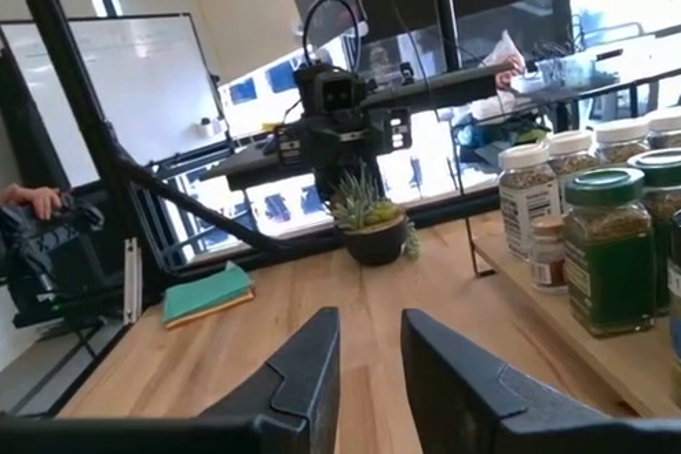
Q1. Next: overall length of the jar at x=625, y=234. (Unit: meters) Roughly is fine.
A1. approximately 0.11m

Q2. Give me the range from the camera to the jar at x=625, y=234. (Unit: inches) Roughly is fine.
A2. approximately 11in

